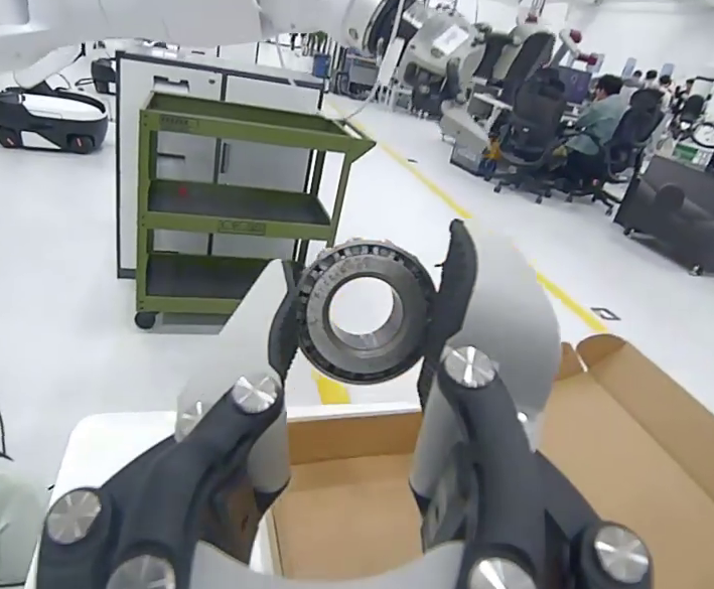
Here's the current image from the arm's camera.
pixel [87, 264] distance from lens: 199 cm
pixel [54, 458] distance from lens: 119 cm
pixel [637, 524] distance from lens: 46 cm
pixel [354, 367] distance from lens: 12 cm
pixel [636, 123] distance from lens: 370 cm
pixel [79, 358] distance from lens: 151 cm
